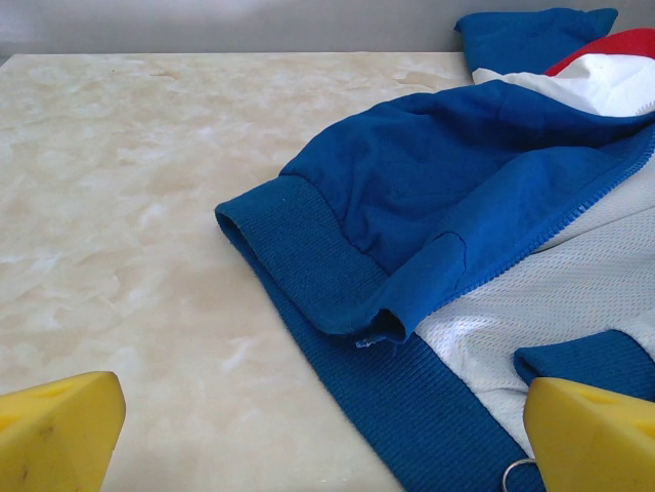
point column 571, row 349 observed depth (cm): 16.0
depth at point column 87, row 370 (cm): 16.7
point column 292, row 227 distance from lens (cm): 19.0
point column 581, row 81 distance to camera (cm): 21.5
